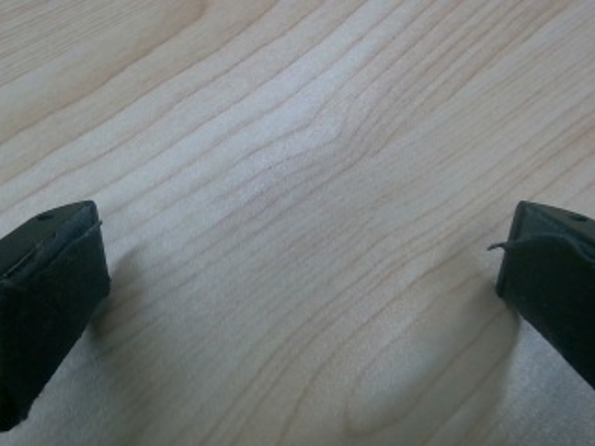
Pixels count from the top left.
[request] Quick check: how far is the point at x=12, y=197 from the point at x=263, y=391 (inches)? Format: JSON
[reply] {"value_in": 3.3}
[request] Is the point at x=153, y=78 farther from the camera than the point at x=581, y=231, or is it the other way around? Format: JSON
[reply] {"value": "point at x=153, y=78"}
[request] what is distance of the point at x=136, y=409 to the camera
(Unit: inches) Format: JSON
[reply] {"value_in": 3.3}
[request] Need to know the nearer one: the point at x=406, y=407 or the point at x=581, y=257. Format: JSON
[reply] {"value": "point at x=581, y=257"}
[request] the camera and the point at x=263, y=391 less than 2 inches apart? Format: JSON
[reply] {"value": false}
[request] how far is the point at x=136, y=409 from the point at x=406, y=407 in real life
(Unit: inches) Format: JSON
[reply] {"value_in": 2.3}
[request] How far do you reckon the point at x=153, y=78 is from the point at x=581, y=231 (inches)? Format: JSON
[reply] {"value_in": 4.5}
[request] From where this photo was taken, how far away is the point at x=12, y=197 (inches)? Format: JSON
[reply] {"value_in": 4.0}
